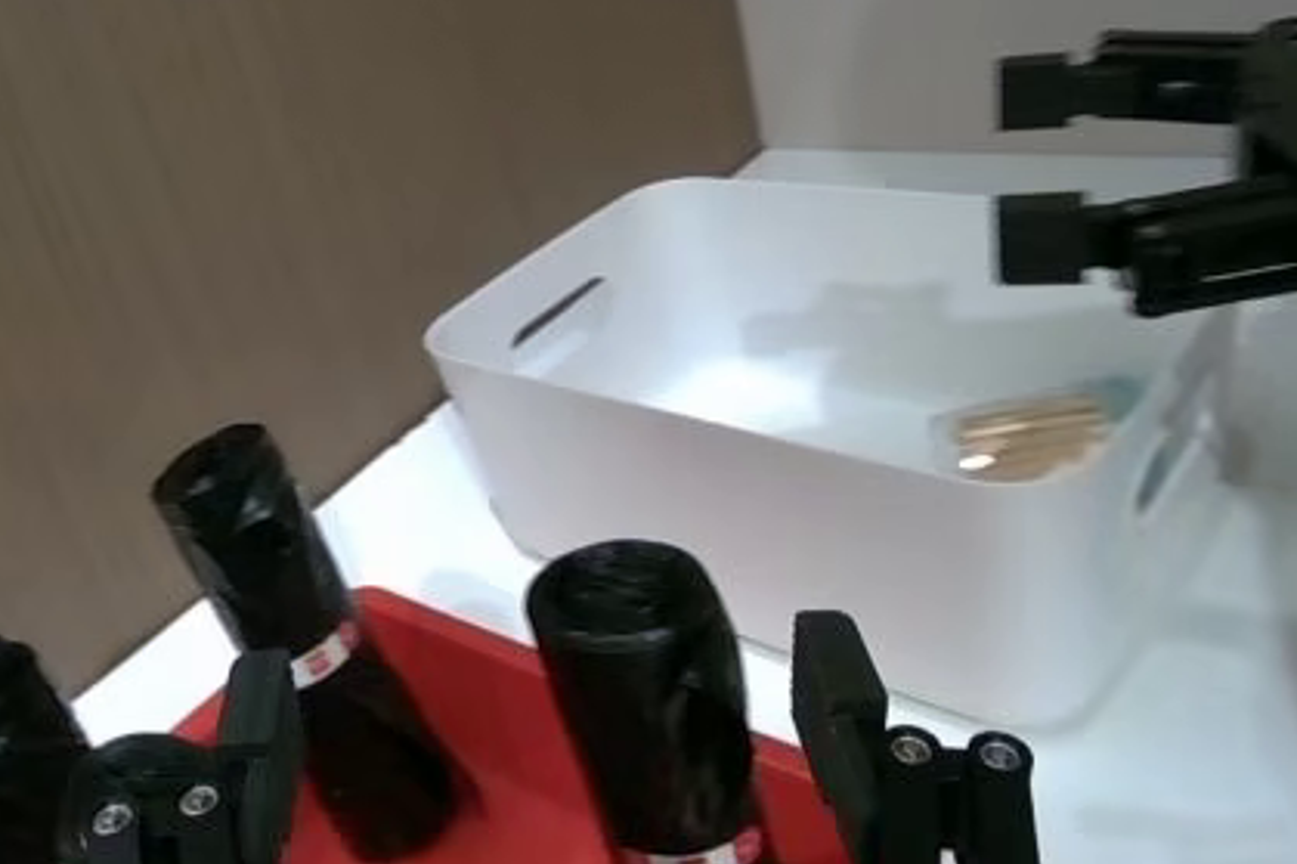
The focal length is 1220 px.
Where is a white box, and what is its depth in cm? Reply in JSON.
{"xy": [725, 373], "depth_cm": 66.8}
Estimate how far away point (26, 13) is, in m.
0.52
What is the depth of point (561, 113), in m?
0.79
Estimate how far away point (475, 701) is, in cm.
43.8
